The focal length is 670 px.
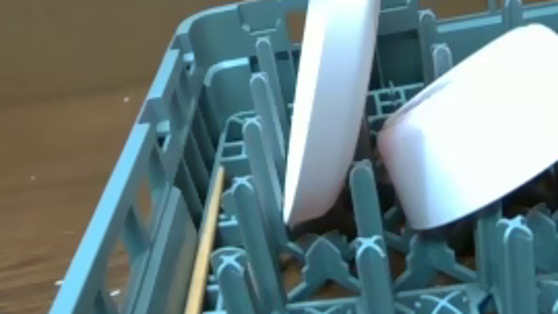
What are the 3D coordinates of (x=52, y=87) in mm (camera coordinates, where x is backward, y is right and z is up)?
(-672, -229, 71)

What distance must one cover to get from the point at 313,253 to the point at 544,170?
0.415ft

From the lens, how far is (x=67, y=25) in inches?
24.91

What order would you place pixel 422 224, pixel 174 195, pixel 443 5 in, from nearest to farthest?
pixel 422 224 < pixel 174 195 < pixel 443 5

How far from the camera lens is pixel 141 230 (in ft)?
1.031

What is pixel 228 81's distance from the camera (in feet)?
1.633

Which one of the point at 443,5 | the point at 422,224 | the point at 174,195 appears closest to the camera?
the point at 422,224

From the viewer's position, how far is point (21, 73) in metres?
0.665

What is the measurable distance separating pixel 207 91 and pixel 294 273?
16.4 centimetres

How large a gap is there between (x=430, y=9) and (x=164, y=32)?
0.856 ft

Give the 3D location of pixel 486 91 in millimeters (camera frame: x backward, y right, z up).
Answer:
(-298, 92, 29)

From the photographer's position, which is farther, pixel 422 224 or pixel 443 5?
pixel 443 5

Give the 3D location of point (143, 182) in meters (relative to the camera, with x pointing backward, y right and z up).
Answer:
(-0.356, -0.071, -0.013)

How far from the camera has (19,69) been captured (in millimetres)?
662

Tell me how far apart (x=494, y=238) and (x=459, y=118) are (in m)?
0.053

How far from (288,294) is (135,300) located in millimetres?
97

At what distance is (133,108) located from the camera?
615 mm

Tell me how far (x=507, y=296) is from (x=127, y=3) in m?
0.467

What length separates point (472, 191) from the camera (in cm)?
28.5

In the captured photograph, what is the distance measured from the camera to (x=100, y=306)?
0.264 m

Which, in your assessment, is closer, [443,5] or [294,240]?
[294,240]

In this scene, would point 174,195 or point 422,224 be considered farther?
point 174,195

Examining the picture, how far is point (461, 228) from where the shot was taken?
333 millimetres
